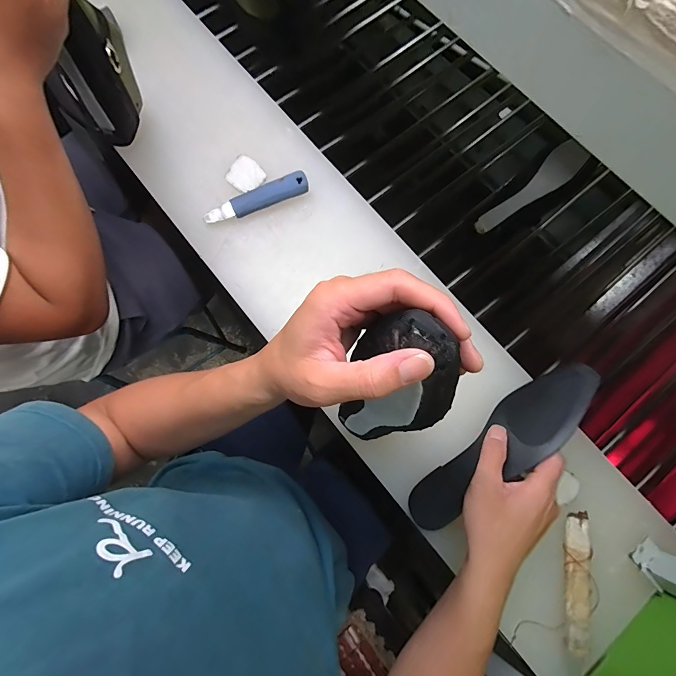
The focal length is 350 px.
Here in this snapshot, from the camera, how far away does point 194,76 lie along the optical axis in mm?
513

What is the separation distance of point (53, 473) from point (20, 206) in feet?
0.831

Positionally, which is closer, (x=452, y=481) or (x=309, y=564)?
(x=309, y=564)

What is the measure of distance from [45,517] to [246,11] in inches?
31.45

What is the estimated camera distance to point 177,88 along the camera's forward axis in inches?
20.41

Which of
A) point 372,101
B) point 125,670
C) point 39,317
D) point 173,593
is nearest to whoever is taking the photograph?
point 125,670

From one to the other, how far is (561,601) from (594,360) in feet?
1.723

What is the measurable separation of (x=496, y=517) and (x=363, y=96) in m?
0.766

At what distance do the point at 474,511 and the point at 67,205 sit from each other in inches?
20.34

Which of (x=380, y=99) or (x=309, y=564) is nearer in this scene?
(x=309, y=564)

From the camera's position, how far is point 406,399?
24.3 cm

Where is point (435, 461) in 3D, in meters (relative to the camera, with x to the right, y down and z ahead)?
(0.118, 0.150, 0.422)

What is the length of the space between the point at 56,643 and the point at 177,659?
0.064m

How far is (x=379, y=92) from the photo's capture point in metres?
0.717

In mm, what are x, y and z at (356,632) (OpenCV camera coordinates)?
(32, 507, 602)

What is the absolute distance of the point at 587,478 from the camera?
16.80 inches

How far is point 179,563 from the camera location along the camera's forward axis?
0.249m

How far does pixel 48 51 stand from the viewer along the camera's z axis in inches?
12.96

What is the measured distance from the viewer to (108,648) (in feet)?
0.598

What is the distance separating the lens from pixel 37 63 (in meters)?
0.327

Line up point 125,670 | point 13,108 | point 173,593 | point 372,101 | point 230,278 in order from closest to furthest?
1. point 125,670
2. point 173,593
3. point 13,108
4. point 230,278
5. point 372,101

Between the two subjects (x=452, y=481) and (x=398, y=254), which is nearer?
(x=452, y=481)

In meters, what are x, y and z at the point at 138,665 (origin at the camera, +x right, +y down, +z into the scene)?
(-0.105, 0.173, 0.184)
